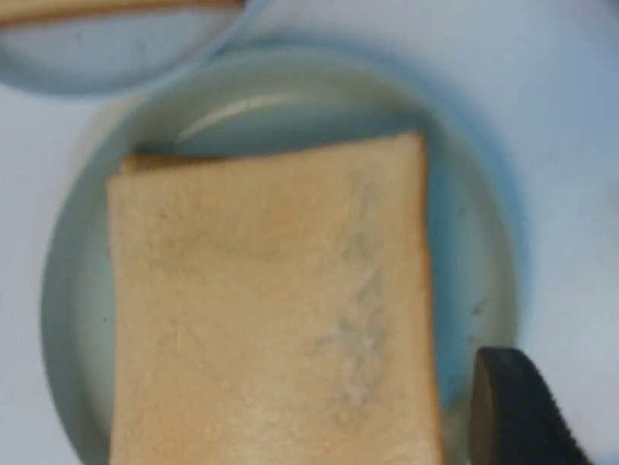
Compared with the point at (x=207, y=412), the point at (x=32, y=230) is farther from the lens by six centimetres.
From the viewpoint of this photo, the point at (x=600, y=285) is twenty-eight centimetres away.
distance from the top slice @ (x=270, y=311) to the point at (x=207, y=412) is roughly four centimetres
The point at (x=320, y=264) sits twenty-seven centimetres from the camera.
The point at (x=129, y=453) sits twenty-six centimetres from the camera.
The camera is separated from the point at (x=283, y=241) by twenty-seven centimetres.
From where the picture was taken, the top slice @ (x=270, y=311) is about twenty-six centimetres away.
